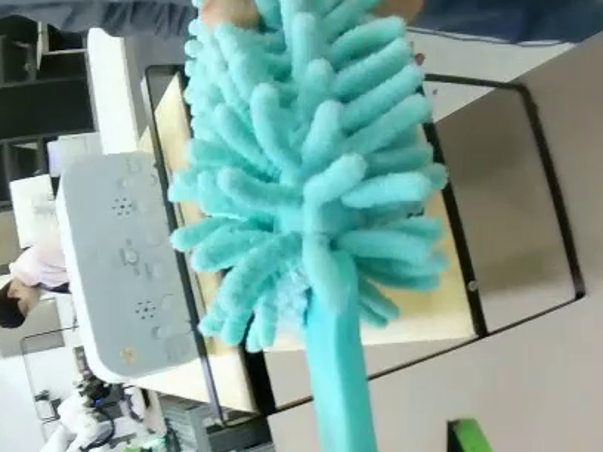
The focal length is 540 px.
| pixel (586, 95) distance to camera (inches) | 16.5 |
| pixel (148, 414) distance to camera (inches) | 102.0 |
| pixel (138, 175) distance to camera (inches) | 13.0 |
| pixel (535, 244) distance to camera (inches) | 19.4 |
| pixel (89, 296) distance to camera (inches) | 11.7 |
| pixel (596, 282) distance to camera (inches) | 17.1 |
